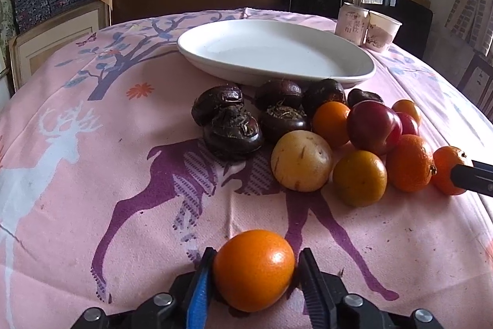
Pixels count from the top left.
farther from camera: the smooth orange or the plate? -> the plate
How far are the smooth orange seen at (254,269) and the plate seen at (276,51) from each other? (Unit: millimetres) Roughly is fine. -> approximately 313 millimeters
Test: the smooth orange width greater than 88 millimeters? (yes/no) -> no
